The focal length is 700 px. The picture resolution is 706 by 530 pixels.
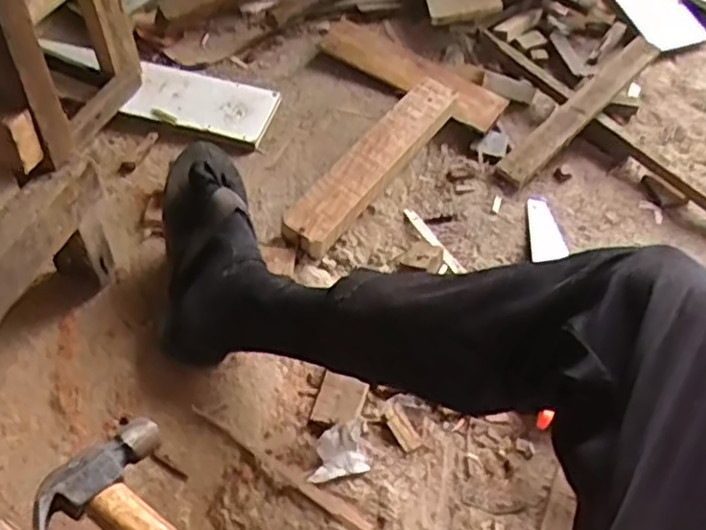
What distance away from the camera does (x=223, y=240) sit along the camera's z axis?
0.766 meters

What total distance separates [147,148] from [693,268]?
0.721 m

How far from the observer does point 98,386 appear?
75.9cm

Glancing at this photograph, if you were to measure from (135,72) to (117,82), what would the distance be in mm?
36

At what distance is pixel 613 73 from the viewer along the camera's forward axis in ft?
3.695

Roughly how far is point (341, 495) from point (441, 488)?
0.109 meters

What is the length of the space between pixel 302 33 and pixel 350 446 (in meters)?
0.731

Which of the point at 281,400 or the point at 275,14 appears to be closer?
the point at 281,400

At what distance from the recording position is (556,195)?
104.0 centimetres

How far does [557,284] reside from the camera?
576 millimetres

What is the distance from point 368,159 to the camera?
95.6 centimetres

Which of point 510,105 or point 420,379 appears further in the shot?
point 510,105

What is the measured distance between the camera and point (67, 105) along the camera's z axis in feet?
3.319

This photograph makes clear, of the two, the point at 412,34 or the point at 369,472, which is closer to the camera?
the point at 369,472

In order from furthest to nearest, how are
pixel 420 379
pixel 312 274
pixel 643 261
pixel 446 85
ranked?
pixel 446 85
pixel 312 274
pixel 420 379
pixel 643 261

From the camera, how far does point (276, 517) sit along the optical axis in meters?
0.718

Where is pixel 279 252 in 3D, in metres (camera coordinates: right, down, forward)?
(-0.091, -0.016, 0.872)

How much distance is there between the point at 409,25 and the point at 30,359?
812 mm

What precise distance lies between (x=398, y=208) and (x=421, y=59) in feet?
1.006

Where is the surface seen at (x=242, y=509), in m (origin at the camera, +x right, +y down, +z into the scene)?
(-0.113, 0.250, 0.717)

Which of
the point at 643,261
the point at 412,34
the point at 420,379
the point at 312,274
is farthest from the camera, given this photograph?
the point at 412,34

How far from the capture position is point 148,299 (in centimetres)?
82.5

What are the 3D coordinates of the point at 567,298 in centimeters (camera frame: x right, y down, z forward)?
(17.1, 2.6, 55.9)
